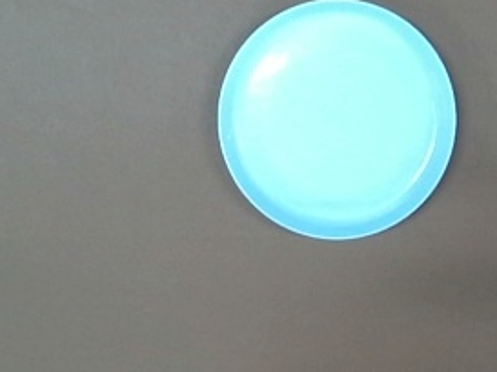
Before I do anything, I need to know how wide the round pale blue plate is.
7.3 inches
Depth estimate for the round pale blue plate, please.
22.2 inches
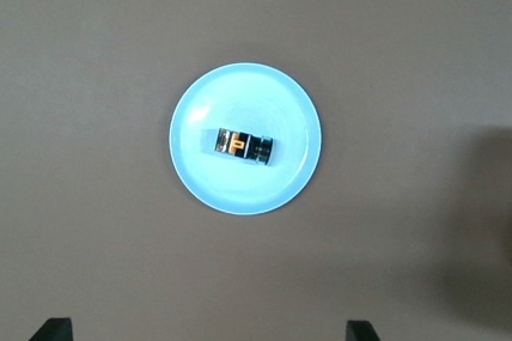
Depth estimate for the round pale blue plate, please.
22.8 inches
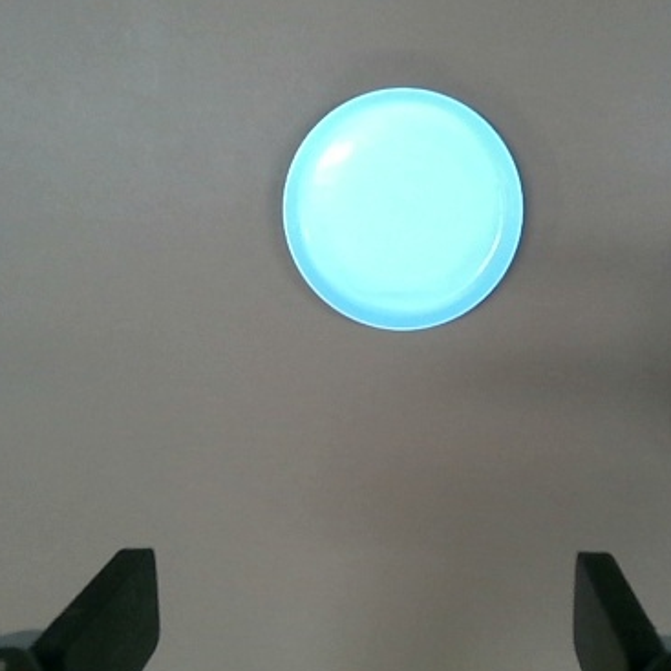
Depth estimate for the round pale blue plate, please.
22.0 inches
